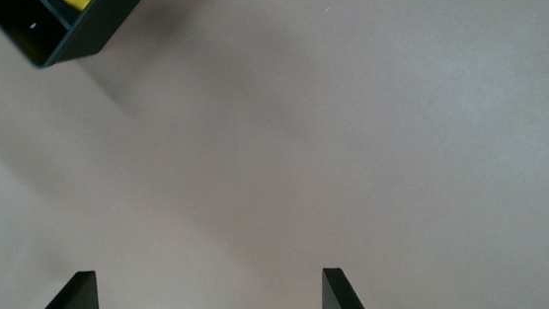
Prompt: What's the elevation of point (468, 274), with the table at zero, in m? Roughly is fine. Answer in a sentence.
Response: Its height is 0.00 metres.

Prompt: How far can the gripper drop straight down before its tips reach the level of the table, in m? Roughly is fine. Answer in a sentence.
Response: The drop is 0.31 metres.

